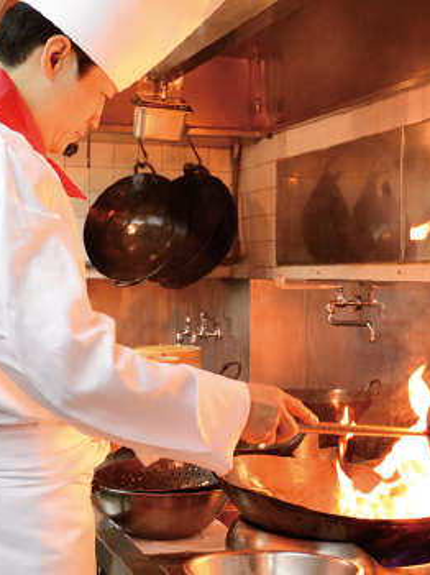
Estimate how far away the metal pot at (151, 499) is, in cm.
169.4
